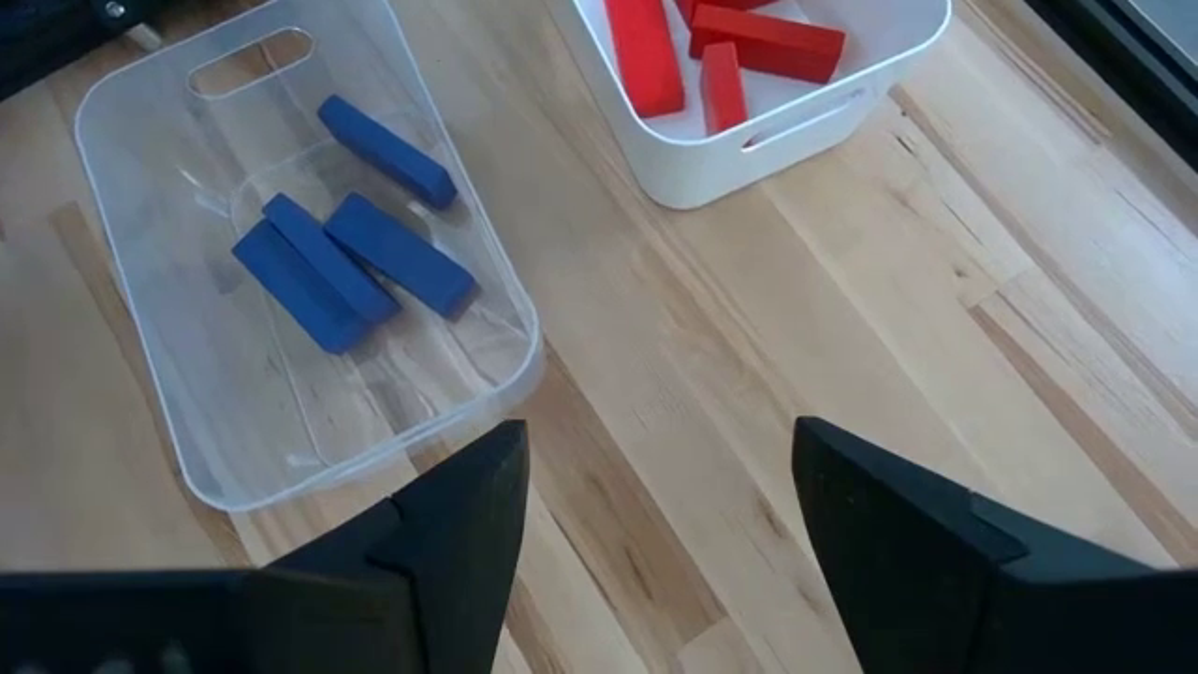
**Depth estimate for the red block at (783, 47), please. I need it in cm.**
30.3 centimetres

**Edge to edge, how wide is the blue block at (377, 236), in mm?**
25 millimetres

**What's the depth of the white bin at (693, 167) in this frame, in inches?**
10.1 inches

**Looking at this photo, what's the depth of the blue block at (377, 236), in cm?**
29.7 centimetres

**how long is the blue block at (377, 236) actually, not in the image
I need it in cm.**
7.9 centimetres

